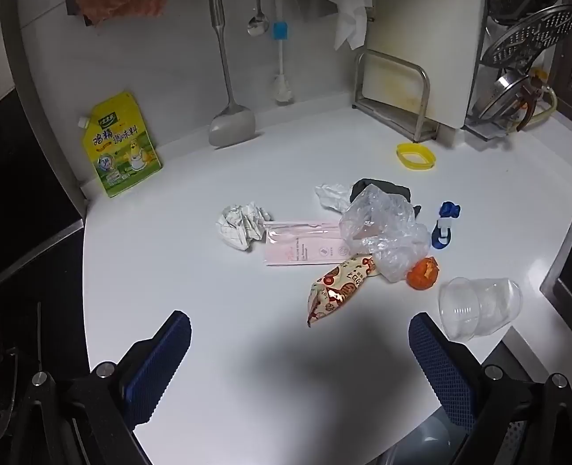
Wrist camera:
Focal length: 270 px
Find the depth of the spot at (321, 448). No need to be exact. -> Approx. 19 centimetres.
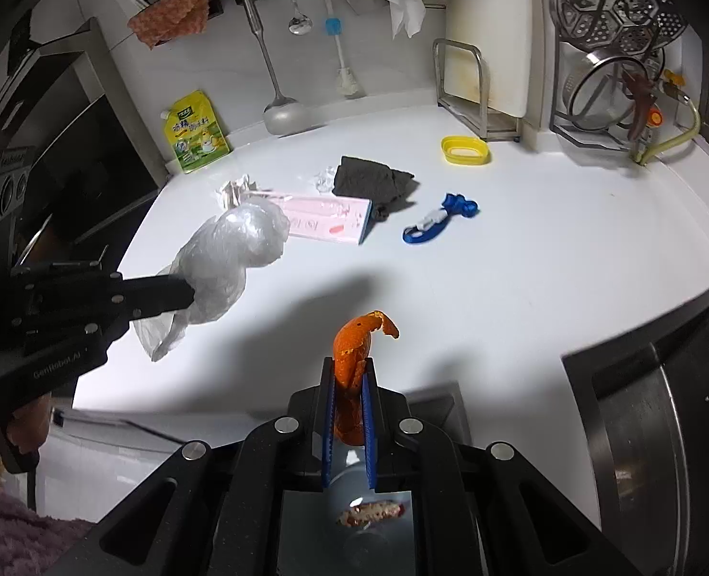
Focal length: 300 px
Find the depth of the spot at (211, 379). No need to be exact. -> Approx. 24 centimetres.
